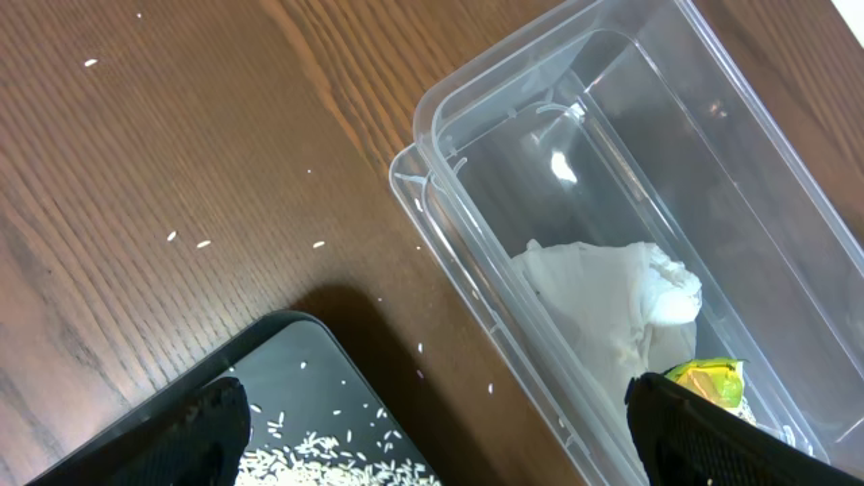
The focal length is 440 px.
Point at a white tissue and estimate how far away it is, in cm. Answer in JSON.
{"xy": [618, 296], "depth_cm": 25.2}
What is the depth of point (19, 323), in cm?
24.5
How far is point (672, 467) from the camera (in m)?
0.081
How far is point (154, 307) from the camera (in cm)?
25.3
